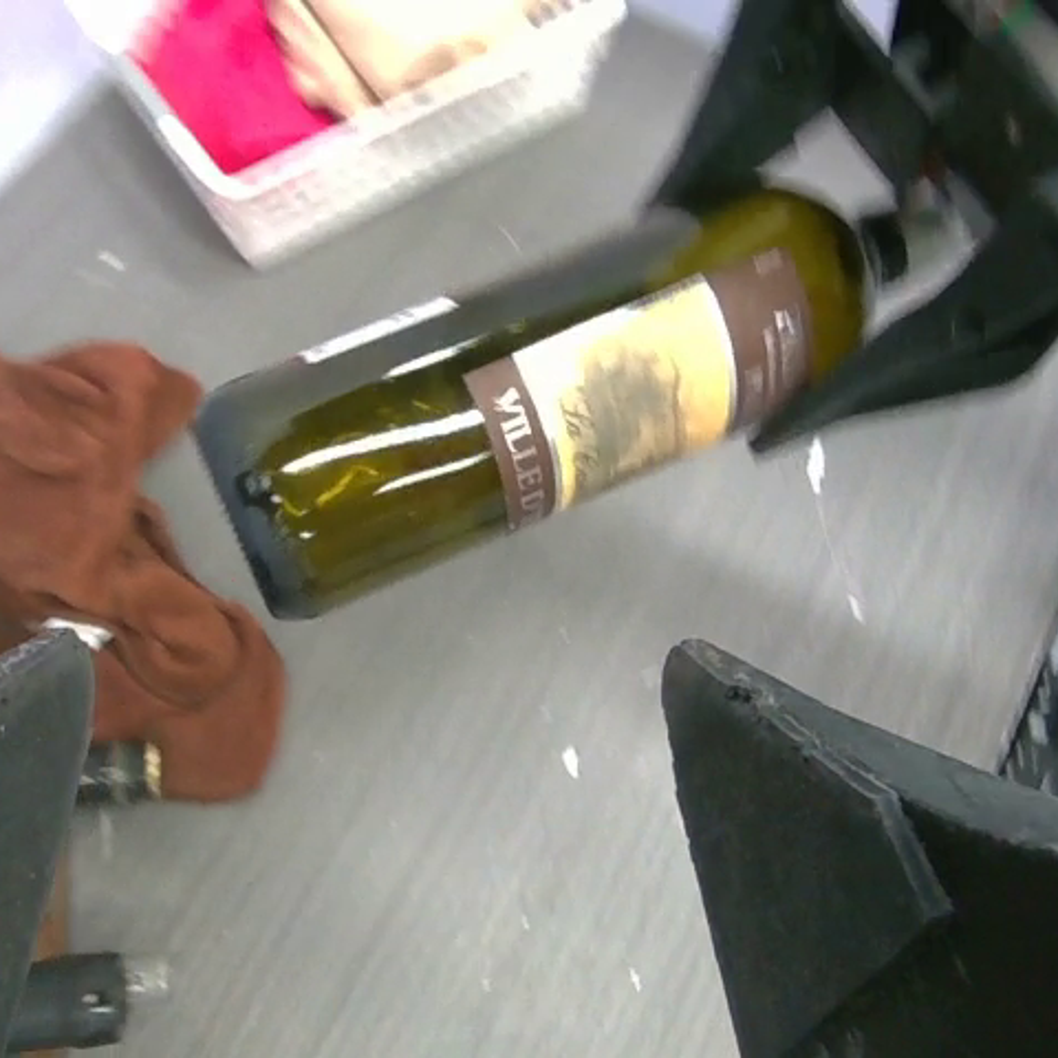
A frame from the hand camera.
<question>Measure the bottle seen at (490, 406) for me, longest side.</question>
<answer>22.4 cm</answer>
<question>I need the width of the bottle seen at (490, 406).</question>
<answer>6.4 cm</answer>
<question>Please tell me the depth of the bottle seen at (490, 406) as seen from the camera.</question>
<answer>25.2 cm</answer>
